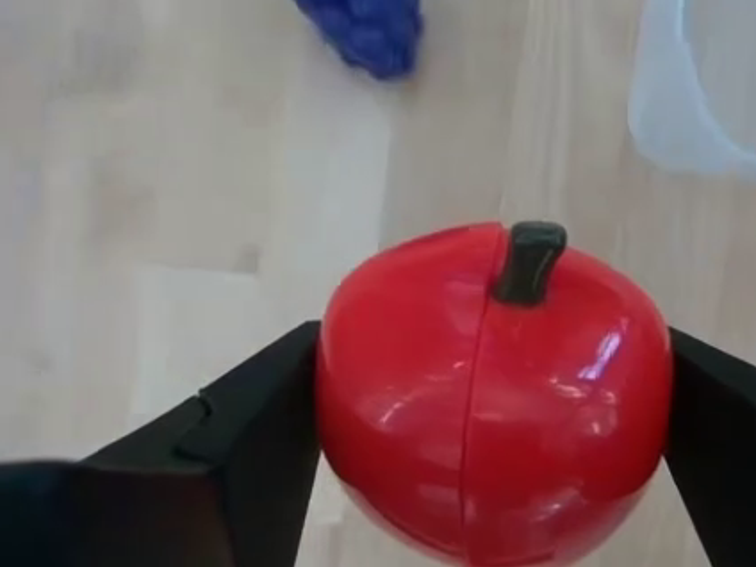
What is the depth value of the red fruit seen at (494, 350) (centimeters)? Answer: 7.8cm.
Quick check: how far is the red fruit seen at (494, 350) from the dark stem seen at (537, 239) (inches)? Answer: 0.6in.
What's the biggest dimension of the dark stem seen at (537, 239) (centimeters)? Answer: 1.2cm.
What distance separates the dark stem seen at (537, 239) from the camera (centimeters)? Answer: 7.8cm.
